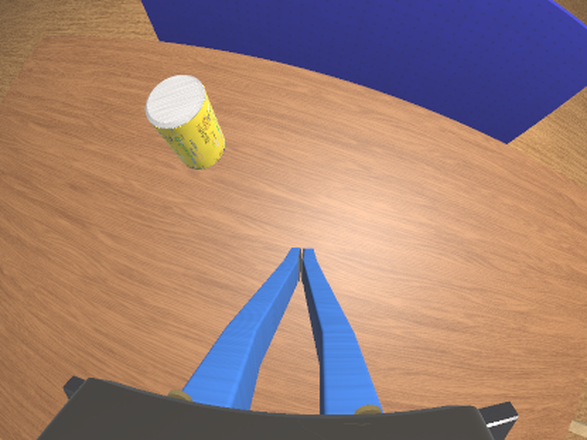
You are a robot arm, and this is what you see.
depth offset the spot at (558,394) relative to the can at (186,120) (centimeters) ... 4.8
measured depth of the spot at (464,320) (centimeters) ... 34.8
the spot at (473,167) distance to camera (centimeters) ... 39.2
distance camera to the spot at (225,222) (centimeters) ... 37.0
